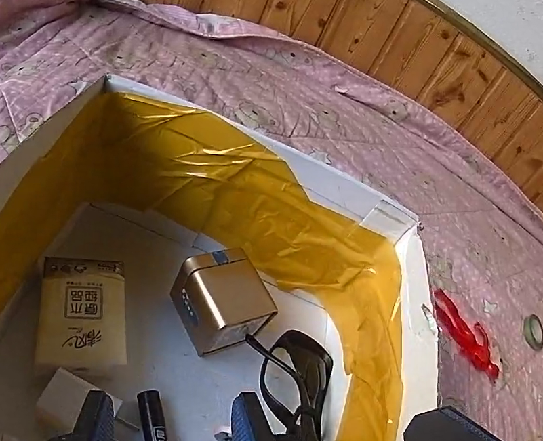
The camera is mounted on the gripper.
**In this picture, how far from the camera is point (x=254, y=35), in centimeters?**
Roughly 58.1 centimeters.

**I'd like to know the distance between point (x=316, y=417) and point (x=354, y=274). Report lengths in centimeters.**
Roughly 11.2 centimeters.

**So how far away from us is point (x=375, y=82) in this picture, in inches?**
Roughly 24.8 inches.

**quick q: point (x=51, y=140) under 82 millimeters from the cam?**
Nope.

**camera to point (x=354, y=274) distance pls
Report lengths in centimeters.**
Roughly 30.8 centimeters.

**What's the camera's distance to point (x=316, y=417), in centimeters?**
Roughly 23.8 centimeters.

